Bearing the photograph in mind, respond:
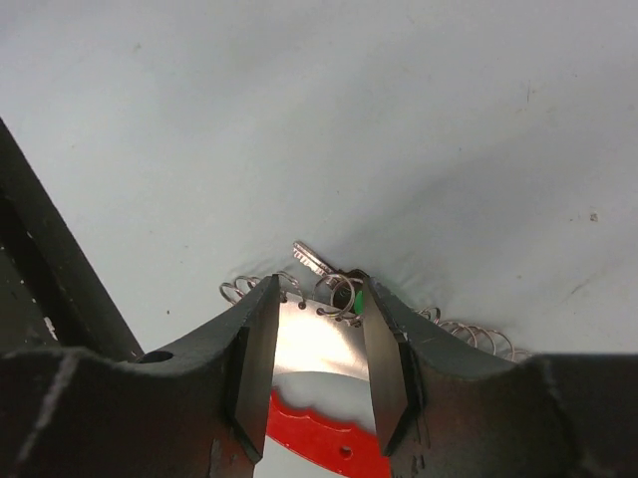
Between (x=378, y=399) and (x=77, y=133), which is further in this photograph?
(x=77, y=133)

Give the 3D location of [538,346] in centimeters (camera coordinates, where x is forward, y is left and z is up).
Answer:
(19.9, -11.1, -5.4)

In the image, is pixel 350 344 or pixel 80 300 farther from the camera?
pixel 80 300

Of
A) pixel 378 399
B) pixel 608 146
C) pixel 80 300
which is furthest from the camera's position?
pixel 80 300

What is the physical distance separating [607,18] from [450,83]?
0.263 feet

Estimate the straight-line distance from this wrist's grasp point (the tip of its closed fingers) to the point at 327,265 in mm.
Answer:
63

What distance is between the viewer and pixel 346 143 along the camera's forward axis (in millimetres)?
210

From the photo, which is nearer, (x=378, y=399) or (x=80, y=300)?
(x=378, y=399)

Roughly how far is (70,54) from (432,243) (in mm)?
238

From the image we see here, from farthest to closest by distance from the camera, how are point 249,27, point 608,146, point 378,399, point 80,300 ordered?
point 80,300 > point 249,27 > point 608,146 > point 378,399

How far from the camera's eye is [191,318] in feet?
0.738

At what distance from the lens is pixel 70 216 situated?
23.4 centimetres

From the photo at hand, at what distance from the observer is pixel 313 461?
0.213 m

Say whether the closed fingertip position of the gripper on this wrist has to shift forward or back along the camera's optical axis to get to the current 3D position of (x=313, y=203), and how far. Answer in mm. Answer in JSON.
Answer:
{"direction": "forward", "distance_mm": 64}

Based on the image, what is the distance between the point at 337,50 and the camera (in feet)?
0.684

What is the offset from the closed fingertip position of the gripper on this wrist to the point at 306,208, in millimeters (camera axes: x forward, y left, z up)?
(64, 8, 35)

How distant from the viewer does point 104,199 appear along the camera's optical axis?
0.755 ft

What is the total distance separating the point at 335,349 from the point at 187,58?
0.183m

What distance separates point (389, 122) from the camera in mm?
206

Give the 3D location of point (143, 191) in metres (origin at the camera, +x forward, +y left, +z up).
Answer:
(0.226, 0.105, 0.029)

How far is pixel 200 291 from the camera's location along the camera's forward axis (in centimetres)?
22.4

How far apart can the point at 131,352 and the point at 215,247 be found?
0.091m

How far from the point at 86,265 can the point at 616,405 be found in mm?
276

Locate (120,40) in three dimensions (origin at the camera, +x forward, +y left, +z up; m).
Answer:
(0.225, 0.119, 0.118)

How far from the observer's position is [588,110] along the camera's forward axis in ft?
0.634

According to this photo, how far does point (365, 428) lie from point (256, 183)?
0.148m

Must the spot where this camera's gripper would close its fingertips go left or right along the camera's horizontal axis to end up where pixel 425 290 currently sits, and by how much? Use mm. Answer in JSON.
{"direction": "right", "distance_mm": 55}
